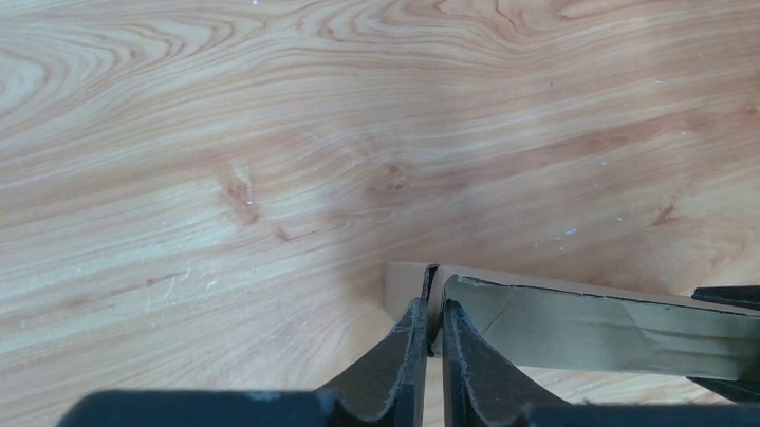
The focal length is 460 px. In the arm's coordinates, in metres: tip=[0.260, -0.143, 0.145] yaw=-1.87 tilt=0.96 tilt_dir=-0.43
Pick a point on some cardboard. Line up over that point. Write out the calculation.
Cardboard: at (556, 323)
Where the gripper would land: (394, 294)
Offset right in the picture ≈ 0.044 m
Offset up in the picture ≈ -0.005 m
Picture right, in the arm's axes = (cos(yaw), sin(yaw)) = (cos(-1.87), sin(-1.87)) = (-0.295, -0.956)
Picture up, in the arm's axes = (-sin(yaw), cos(yaw)) = (0.956, -0.295)
Move = offset right * picture right + offset up * picture up = 0.044 * (-0.295, -0.956) + (-0.005) * (0.956, -0.295) = (-0.018, -0.041) m
New position = tip + move = (0.260, -0.143) + (-0.018, -0.041) = (0.242, -0.184) m
Distance to move = sqrt((-0.018)^2 + (-0.041)^2) = 0.045 m
Lined up before the move (within 0.02 m)? 0.045 >= 0.02, so no
